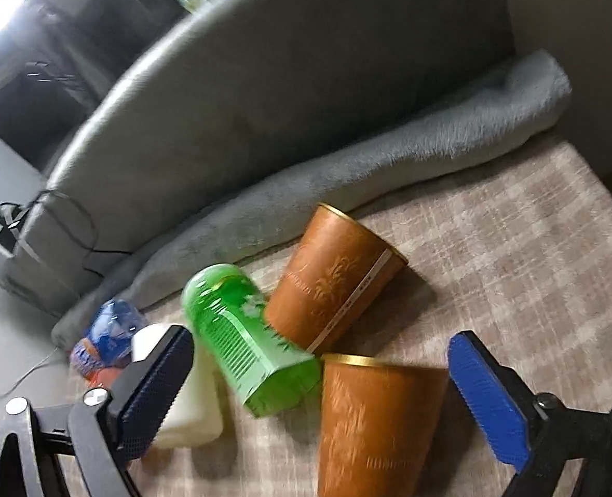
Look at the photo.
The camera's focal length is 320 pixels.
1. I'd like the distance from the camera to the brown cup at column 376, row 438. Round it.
approx. 5 inches
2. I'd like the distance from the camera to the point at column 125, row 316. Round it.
approx. 13 inches
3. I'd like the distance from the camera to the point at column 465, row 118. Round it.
approx. 8 inches
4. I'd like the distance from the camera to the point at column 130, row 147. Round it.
approx. 10 inches
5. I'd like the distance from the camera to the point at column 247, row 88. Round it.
approx. 9 inches
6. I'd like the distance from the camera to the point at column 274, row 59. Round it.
approx. 8 inches
